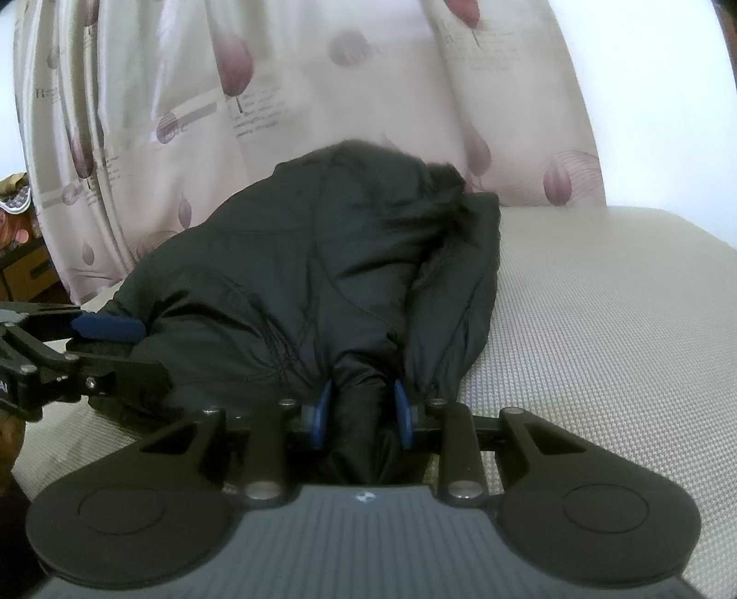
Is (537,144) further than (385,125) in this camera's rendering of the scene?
No

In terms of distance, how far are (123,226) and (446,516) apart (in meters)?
0.92

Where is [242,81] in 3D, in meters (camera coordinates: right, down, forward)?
(-0.207, -0.384, 0.477)

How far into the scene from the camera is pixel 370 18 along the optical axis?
16.71 inches

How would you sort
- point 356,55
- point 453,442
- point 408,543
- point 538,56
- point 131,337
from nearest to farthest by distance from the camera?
point 408,543 < point 453,442 < point 131,337 < point 538,56 < point 356,55

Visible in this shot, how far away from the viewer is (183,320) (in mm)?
187

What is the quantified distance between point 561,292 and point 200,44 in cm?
78.5

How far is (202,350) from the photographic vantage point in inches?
6.69

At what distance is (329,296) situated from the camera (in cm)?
17.5

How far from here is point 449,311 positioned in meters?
0.18

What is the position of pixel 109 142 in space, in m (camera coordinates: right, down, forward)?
(-0.590, -0.375, 0.569)

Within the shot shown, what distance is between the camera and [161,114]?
601 mm

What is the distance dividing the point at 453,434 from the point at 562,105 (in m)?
0.55

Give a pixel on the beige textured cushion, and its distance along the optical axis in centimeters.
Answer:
(599, 323), 20.8 centimeters

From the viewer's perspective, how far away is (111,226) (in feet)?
2.28

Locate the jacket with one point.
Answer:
(323, 267)

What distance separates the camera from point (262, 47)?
1.489ft

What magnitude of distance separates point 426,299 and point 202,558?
16.5 centimetres

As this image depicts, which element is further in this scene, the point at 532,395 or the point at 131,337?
the point at 131,337
